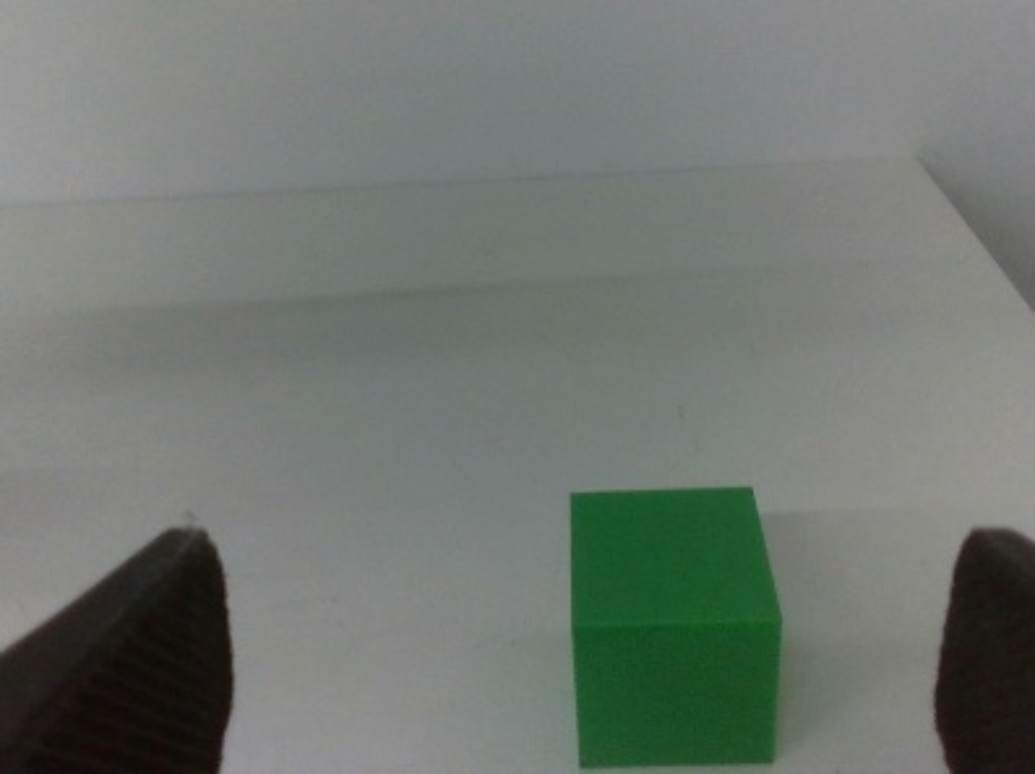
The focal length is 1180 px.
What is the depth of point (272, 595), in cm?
38.1
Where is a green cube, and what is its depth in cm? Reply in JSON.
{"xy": [671, 624], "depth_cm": 28.5}
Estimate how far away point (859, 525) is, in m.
0.401
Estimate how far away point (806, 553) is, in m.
0.390
